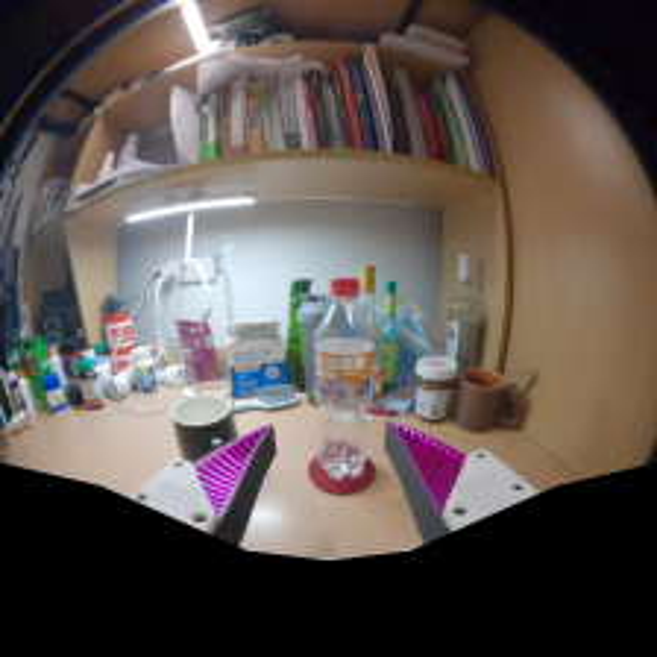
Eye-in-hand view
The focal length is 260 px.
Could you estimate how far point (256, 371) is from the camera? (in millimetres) 545
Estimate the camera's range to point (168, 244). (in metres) 0.683
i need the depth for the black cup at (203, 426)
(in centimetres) 26.8
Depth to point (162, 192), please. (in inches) 15.4
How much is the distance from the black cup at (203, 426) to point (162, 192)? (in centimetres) 46.4
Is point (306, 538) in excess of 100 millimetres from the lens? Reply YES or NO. YES
